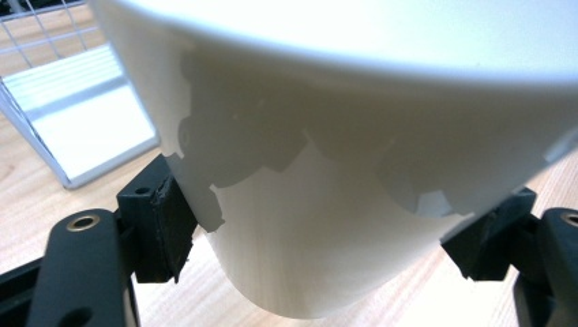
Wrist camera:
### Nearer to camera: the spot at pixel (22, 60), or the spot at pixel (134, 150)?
spot at pixel (134, 150)

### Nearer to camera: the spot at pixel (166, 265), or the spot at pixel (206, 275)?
spot at pixel (166, 265)

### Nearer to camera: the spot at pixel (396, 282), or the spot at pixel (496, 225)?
spot at pixel (496, 225)

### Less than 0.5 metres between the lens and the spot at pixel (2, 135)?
yep

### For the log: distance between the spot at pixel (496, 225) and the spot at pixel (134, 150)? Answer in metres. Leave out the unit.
0.245

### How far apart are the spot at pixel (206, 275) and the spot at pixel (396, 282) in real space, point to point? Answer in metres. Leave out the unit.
0.126

